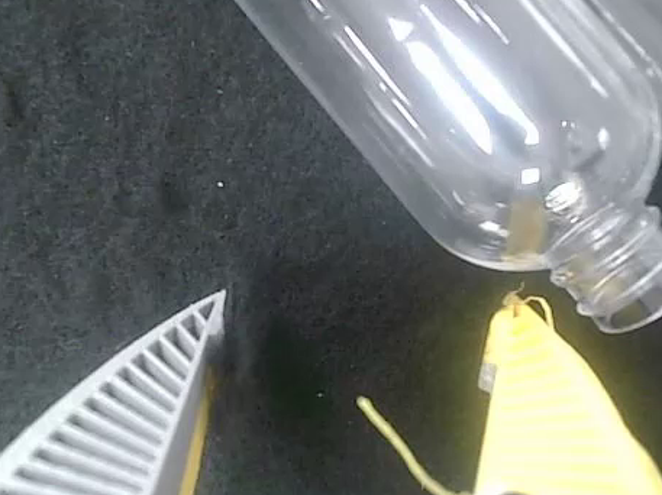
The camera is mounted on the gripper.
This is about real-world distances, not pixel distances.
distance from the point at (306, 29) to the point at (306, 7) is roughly 0.4 centimetres
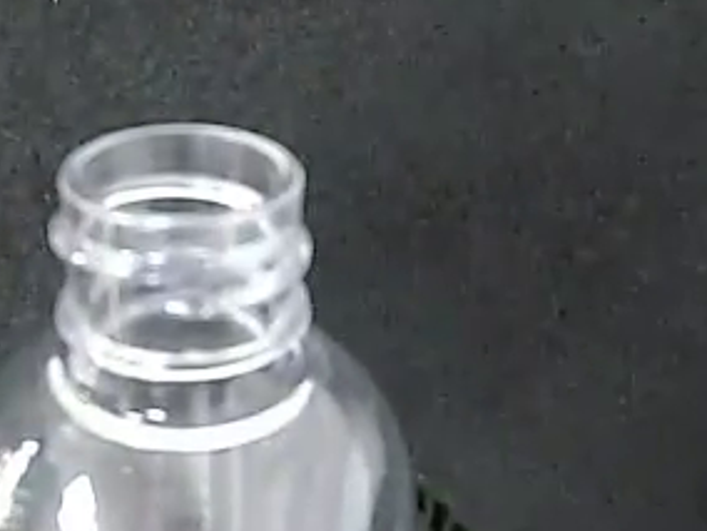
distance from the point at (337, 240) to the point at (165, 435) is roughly 9.3 centimetres
